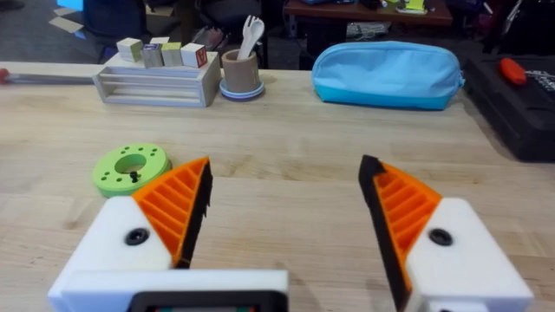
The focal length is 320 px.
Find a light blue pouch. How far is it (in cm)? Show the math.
Pixel: (392, 74)
Endpoints: (313, 67), (463, 80)
Apparent size = √((463 − 313)² + (80 − 67)²) = 151 px
Real size ≈ 24.1 cm
Depth = focal length × real size ÷ apparent size = 320 × 24.1 ÷ 151 = 51.1 cm
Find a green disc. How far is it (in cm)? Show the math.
Pixel: (140, 157)
Endpoints: (97, 187), (159, 147)
Apparent size = √((159 − 97)² + (187 − 147)²) = 74 px
Real size ≈ 8.6 cm
Depth = focal length × real size ÷ apparent size = 320 × 8.6 ÷ 74 = 37.2 cm
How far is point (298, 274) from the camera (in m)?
0.304
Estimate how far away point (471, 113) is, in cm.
52.0
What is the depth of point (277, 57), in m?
2.801
